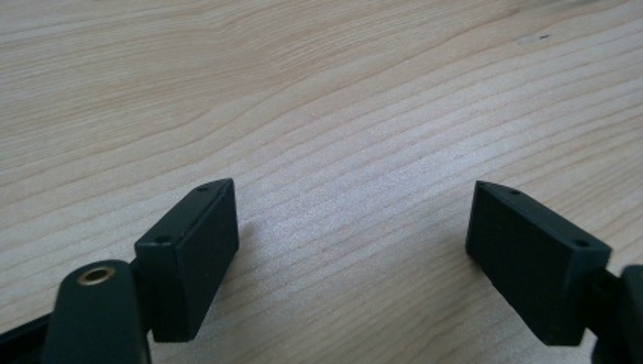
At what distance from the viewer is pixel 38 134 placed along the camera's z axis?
0.425 feet

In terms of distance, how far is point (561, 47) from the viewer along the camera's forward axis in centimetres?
15.5

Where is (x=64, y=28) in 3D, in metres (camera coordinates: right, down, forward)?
(-0.124, -0.075, 0.158)

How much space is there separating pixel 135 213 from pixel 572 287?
12.5 centimetres

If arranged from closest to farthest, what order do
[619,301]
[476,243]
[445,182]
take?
[619,301], [476,243], [445,182]

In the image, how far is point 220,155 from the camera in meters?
0.126

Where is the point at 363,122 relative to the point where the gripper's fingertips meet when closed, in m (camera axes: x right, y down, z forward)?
(0.007, -0.032, 0.021)

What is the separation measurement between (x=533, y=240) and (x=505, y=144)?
0.249 ft

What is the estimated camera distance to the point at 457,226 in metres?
0.116

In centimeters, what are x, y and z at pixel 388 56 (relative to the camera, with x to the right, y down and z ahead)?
(3.1, -5.8, 15.1)

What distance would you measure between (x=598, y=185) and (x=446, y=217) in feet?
0.202

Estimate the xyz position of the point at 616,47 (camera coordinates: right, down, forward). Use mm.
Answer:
(140, -64, 156)

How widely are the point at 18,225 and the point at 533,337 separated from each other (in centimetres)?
17.2

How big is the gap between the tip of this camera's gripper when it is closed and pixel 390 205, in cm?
1.6

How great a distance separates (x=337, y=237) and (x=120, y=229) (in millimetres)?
75

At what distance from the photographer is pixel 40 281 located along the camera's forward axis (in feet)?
0.344

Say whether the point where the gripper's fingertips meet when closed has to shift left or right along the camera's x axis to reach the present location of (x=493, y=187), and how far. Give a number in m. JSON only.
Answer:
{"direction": "right", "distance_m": 0.034}

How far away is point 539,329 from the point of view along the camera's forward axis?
6.8 cm

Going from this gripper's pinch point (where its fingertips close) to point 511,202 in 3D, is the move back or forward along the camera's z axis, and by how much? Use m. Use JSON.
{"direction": "back", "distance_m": 0.038}

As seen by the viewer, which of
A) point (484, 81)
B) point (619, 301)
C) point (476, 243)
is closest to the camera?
point (619, 301)

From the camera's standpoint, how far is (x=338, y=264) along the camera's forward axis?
109 mm

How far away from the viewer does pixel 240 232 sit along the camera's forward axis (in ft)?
0.374

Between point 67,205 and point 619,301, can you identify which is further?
point 67,205

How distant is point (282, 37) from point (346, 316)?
0.126 meters

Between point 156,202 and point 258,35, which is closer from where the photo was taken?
point 156,202

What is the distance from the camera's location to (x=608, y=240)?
11.4cm

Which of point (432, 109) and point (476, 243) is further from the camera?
point (432, 109)
